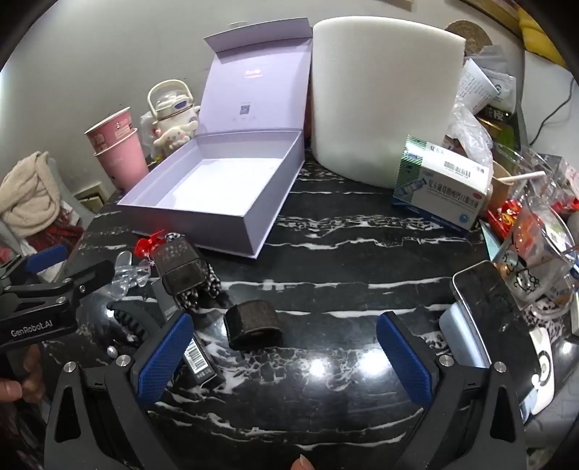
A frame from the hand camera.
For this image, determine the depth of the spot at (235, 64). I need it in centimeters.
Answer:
approximately 33.6 cm
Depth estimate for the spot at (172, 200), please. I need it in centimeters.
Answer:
approximately 33.2 cm
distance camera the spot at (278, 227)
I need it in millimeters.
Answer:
approximately 267 mm
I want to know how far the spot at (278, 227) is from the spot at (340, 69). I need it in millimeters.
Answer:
approximately 234 mm
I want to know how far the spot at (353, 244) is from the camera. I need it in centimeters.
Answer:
approximately 23.8 cm
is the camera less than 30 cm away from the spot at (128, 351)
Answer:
yes
